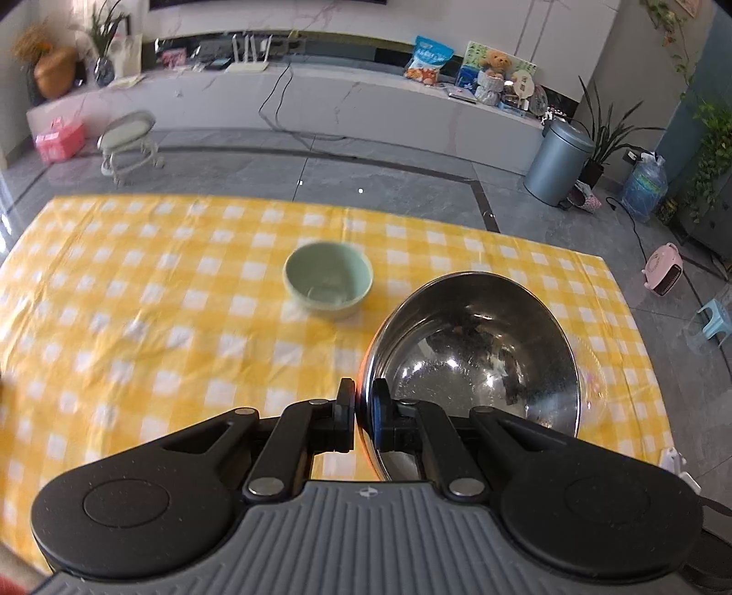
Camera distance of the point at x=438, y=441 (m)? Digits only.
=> 0.08
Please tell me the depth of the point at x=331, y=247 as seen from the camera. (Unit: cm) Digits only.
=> 39
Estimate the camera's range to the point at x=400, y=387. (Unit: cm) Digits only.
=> 17
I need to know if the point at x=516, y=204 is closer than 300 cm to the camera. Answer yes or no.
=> Yes.
